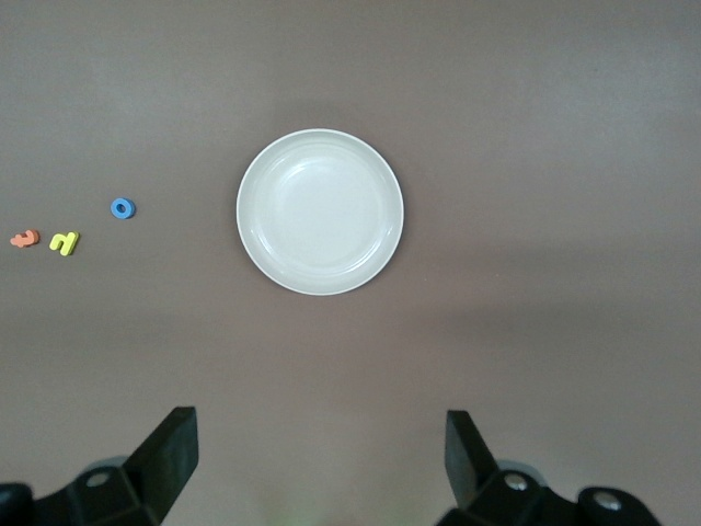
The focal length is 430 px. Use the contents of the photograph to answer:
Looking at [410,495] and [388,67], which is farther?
[410,495]

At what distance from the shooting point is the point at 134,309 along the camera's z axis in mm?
556

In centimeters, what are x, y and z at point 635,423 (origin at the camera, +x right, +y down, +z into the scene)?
(39.8, 22.4, 59.1)

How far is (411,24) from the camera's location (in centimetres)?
47.6

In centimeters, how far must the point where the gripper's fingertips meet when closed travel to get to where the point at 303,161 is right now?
39.1

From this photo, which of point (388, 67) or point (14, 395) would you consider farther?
point (14, 395)

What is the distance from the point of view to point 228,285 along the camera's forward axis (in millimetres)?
548

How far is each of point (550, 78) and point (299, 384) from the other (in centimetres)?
49.5

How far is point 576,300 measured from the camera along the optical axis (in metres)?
0.552

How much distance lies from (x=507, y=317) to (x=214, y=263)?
1.273 feet

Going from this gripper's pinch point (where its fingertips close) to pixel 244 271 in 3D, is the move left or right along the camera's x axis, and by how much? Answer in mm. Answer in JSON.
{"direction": "left", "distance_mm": 128}

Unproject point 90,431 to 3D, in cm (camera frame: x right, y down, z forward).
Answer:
(-37.5, 23.7, 59.8)

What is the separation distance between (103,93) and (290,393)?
0.441 m

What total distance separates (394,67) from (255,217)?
0.240 meters

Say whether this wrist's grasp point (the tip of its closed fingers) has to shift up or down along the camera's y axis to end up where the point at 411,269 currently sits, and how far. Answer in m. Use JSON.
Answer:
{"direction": "up", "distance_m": 0.054}

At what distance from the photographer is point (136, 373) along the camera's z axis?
1.893 ft

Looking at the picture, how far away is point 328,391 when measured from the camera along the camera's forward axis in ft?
1.911

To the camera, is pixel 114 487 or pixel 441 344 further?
pixel 441 344

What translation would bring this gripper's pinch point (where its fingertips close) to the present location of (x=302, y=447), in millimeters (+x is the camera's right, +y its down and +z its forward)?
(-61, 201, 439)

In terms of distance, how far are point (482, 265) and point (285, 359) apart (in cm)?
28.8

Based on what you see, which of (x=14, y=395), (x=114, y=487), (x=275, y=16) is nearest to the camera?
(x=114, y=487)

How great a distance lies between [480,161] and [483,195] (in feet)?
0.135

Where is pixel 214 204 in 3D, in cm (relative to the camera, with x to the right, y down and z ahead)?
(-17.2, -7.5, 52.4)

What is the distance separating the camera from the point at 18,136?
1.652ft

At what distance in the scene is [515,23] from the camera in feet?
1.561

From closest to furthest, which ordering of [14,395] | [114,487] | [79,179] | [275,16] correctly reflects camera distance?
[114,487], [275,16], [79,179], [14,395]

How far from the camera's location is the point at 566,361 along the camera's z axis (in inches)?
22.48
